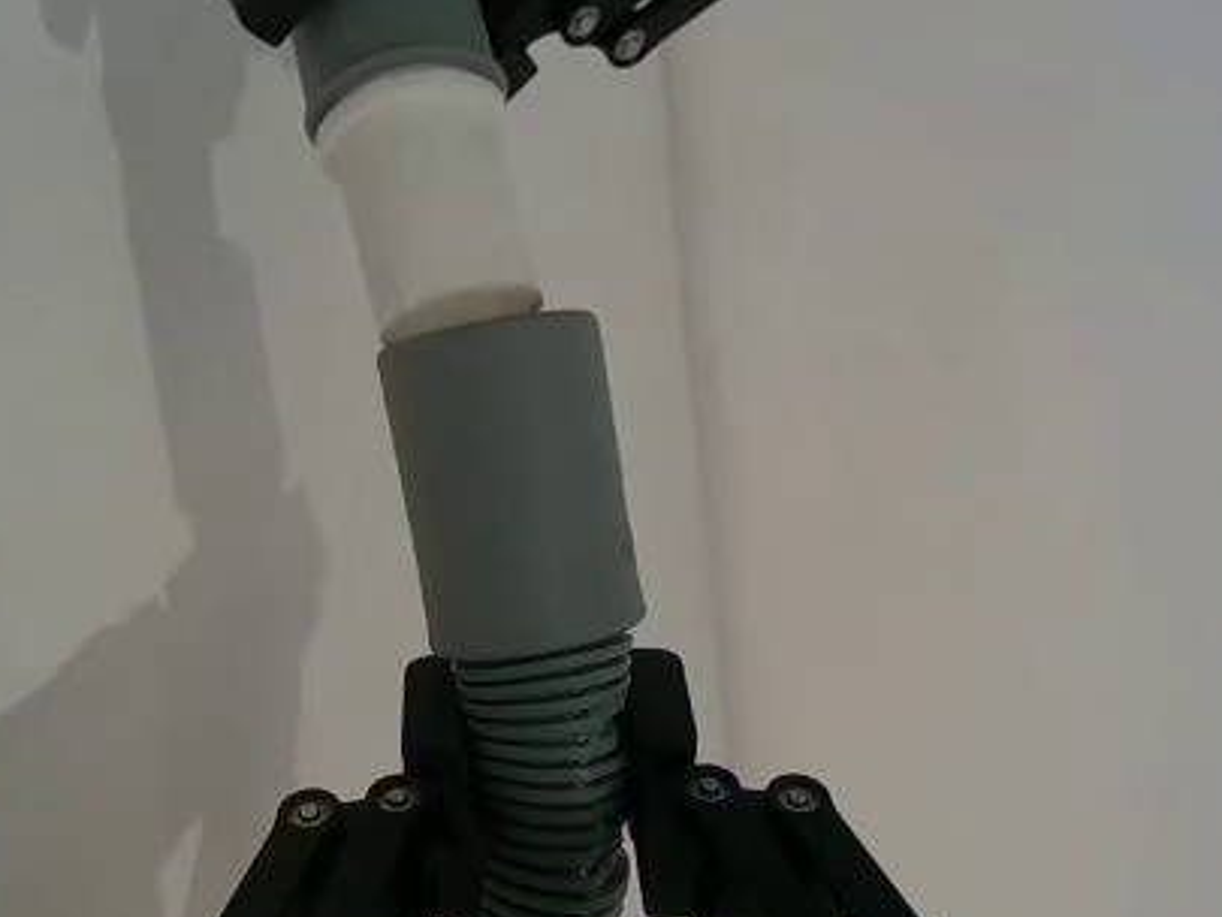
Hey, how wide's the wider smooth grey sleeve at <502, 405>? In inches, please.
1.1 inches.
